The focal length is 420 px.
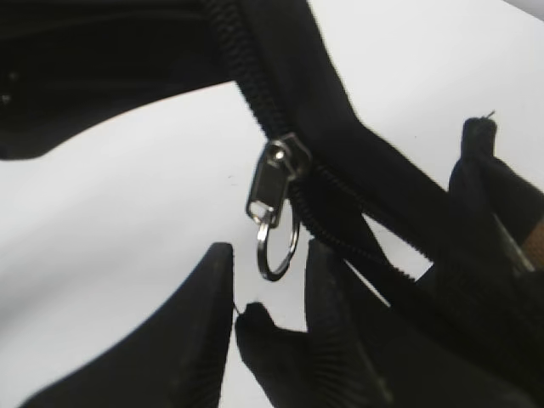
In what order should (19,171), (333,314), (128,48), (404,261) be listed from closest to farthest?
(333,314) < (128,48) < (404,261) < (19,171)

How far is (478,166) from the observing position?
0.448ft

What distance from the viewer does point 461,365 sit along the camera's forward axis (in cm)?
6.4

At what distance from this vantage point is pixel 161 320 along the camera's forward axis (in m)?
0.079

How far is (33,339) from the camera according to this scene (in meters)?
0.377

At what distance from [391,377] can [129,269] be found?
0.357 metres

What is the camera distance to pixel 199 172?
1.362 ft

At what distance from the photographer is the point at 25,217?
46.6 cm

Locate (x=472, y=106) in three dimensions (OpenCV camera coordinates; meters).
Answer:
(0.163, -0.067, 0.346)

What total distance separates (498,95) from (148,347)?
1.167 ft

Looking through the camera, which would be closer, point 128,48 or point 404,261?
point 128,48

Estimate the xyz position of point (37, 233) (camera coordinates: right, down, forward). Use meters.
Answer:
(-0.250, 0.048, 0.446)

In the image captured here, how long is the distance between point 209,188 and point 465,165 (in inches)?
11.35

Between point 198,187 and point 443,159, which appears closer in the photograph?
point 443,159

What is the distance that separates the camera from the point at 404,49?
403 mm

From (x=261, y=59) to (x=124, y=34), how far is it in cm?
4.9

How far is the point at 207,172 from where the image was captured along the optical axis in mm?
412

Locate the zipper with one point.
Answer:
[274,184]
